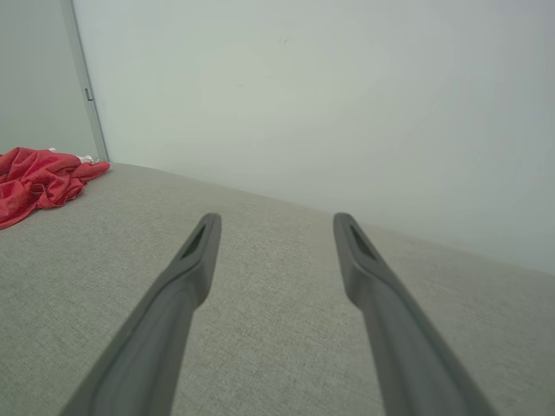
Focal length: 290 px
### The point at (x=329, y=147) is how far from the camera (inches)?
Roughly 23.5 inches

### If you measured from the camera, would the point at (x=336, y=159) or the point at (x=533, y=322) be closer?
The point at (x=533, y=322)

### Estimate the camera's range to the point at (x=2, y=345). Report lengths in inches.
Roughly 8.4 inches

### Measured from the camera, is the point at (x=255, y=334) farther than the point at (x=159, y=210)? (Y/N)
N

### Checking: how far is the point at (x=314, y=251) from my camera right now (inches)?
Roughly 13.3 inches

